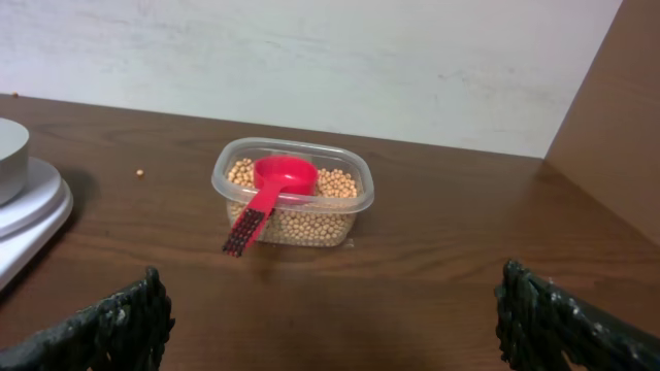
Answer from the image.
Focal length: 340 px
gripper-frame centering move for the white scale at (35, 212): 25 centimetres left, 7 centimetres down.
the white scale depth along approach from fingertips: 17 centimetres.
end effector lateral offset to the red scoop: 5 centimetres left.
